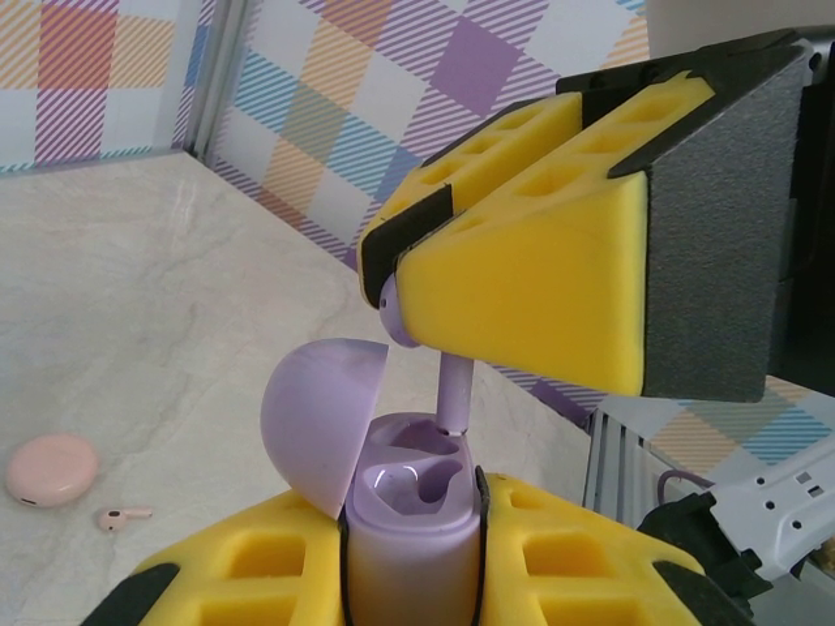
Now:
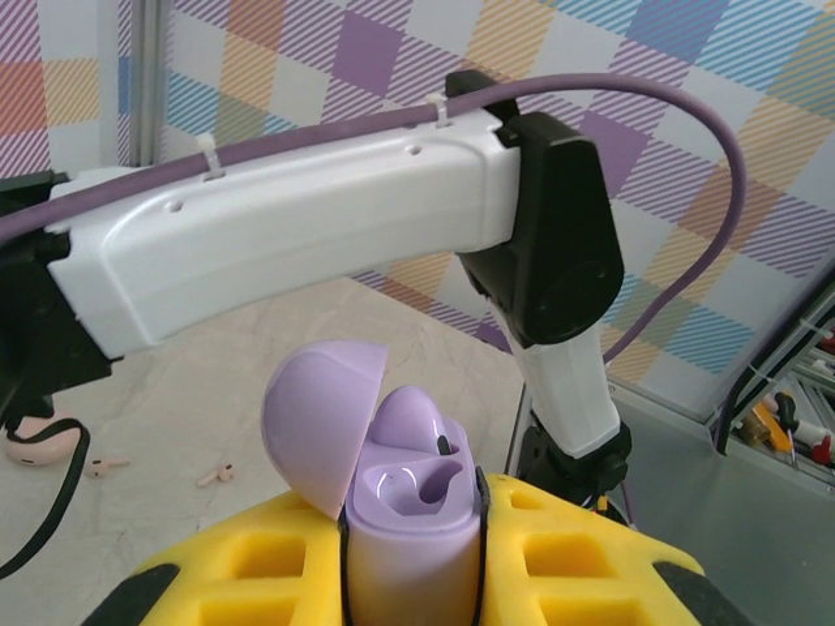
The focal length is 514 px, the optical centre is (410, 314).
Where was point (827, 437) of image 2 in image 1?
out of view
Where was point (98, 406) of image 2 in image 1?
[121, 432]
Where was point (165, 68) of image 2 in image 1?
[243, 45]
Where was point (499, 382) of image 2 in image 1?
[562, 457]
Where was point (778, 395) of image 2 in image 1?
out of view
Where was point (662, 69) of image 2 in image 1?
hidden
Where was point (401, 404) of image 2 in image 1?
moved
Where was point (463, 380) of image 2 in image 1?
[526, 449]
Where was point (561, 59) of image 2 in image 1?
hidden
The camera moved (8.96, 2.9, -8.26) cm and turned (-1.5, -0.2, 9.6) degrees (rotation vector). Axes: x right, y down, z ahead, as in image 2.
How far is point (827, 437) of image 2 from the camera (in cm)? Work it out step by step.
Match in image 1: out of view, so can't triangulate
Depth by eye ≈ 79.7 cm
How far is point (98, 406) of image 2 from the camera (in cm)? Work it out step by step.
Match in image 1: (121, 432)
Lens distortion: small
With the camera's turn undone = (121, 432) rotated by (1.5, 0.2, -9.6) degrees = (148, 464)
Disparity in y = 464 - 406 = 58 px
Pixels from centre = 464 - 314 = 150 px
Depth = (focal length × move down - pixels from centre × move ahead) / disparity = (514 × 2.9 - 150 × (-8.26)) / 58 = (1490.6 - (-1239)) / 58 = 2729.6 / 58 = 47.1 cm
